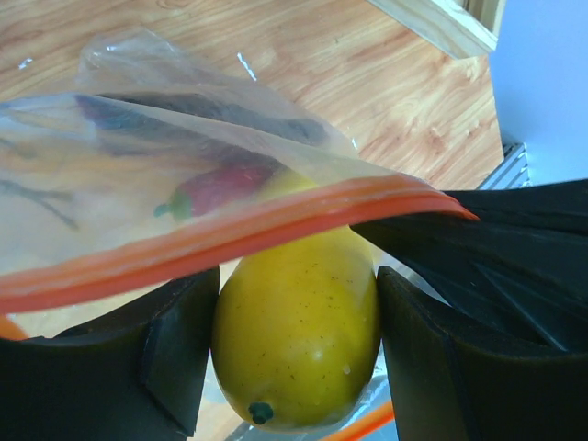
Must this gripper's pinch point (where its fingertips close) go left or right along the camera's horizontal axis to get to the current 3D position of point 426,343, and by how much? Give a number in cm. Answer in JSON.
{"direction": "right", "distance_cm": 3.2}

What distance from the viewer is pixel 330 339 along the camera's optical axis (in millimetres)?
100

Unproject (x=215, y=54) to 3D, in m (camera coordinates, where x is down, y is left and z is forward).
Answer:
(-0.137, 0.068, 0.289)

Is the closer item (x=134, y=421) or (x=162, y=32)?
(x=134, y=421)

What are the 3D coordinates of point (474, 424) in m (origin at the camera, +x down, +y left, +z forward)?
(0.038, -0.033, 0.067)

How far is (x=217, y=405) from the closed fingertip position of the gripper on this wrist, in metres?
0.26

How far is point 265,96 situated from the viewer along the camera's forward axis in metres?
0.32

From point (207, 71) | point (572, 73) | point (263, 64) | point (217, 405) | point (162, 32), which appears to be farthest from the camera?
point (572, 73)

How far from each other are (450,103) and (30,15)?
0.46 metres

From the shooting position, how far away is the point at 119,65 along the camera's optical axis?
0.825ft

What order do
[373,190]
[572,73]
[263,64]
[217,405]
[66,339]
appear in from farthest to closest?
1. [572,73]
2. [217,405]
3. [263,64]
4. [373,190]
5. [66,339]

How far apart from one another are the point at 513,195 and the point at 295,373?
0.07 metres

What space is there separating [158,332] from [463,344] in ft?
0.22

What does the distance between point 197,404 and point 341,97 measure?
32.8 cm

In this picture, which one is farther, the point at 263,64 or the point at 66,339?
the point at 263,64

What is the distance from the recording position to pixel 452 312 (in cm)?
9.3

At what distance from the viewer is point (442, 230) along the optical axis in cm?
9.4

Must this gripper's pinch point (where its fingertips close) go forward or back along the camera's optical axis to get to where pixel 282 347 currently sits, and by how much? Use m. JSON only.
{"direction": "back", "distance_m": 0.052}

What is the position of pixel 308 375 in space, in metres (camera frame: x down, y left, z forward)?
(0.041, -0.002, 0.096)

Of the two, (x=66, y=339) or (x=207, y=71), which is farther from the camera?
(x=207, y=71)

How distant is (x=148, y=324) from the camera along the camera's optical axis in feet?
0.26

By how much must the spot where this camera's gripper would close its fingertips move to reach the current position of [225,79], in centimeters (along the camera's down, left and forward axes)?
(-13.9, 6.1, 14.8)

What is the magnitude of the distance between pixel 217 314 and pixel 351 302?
4.4 centimetres

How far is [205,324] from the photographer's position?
0.403 ft

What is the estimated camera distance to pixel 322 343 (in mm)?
99

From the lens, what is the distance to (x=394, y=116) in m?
0.42

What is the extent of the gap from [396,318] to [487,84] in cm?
54.0
